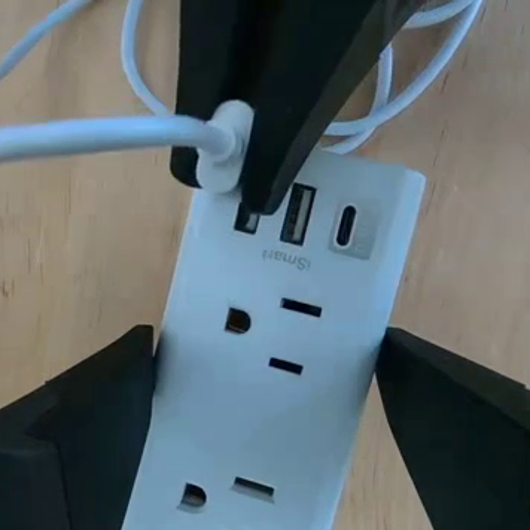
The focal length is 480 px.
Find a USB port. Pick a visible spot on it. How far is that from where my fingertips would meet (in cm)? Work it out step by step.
Where the fingertips would meet: at (263, 357), depth ≈ 11.0 cm
USB port: at (301, 192), depth ≈ 9.5 cm
Ahead = object depth - fingertip depth = 9.5 - 11.0 = -1.5 cm
Right of the fingertips ≈ 0.6 cm
Down from the fingertips ≈ -3.5 cm
Straight-line distance = √(ahead² + right² + down²) = √((-1.5)² + 0.6² + (-3.5)²) = 3.9 cm
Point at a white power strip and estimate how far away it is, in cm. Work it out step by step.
Position in the image: (279, 304)
Edges: (163, 326), (371, 378)
Apparent size = √((371 - 163)² + (378 - 326)²) = 214 px
True size ≈ 4.4 cm
Distance from the camera = focal length × true size / apparent size = 480 × 4.4 / 214 = 9.9 cm
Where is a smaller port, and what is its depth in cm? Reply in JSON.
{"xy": [349, 218], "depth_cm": 9.5}
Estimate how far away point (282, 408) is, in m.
0.10
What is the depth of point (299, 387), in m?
0.10
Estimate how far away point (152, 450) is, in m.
0.10
